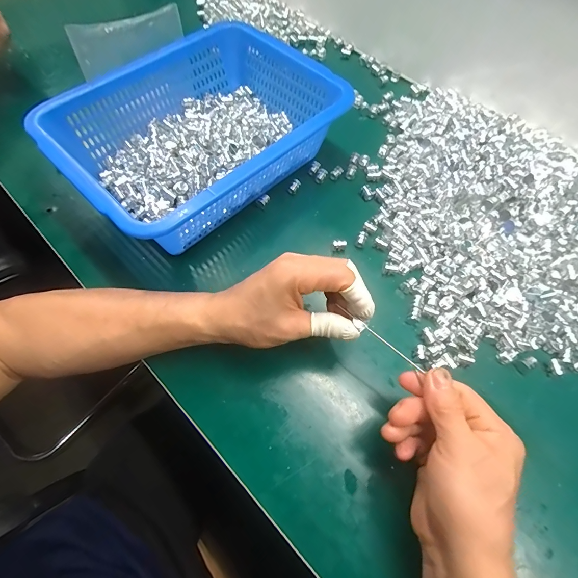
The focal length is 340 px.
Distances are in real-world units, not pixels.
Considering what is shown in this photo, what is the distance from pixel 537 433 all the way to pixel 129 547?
47.7 centimetres

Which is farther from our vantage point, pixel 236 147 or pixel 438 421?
pixel 236 147

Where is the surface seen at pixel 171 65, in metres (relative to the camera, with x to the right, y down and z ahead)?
(-0.147, -0.279, 0.429)

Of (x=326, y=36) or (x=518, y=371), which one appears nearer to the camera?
(x=518, y=371)

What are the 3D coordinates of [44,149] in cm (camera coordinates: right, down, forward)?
(-23.1, -13.2, 32.4)

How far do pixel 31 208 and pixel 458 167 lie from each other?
52.2cm

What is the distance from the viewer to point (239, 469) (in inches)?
11.63

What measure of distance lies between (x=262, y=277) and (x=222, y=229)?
0.172 metres

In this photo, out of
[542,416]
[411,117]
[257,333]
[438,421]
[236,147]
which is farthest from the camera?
[411,117]

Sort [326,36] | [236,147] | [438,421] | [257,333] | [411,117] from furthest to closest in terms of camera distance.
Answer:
[326,36], [411,117], [236,147], [257,333], [438,421]

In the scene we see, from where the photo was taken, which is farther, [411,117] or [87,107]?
[411,117]

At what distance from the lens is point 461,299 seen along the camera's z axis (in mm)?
361

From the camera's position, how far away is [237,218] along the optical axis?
0.429m

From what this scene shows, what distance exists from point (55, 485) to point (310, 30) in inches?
32.25

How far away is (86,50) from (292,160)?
0.790ft

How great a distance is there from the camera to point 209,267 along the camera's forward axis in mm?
431

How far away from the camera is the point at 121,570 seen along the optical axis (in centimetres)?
40.1

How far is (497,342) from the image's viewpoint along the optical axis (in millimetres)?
352

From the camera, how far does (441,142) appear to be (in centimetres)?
45.3

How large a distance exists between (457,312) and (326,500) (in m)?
0.221

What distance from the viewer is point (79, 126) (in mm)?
394

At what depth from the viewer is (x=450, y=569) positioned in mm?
213

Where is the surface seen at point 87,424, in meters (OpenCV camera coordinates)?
(-0.573, 0.384, 0.976)
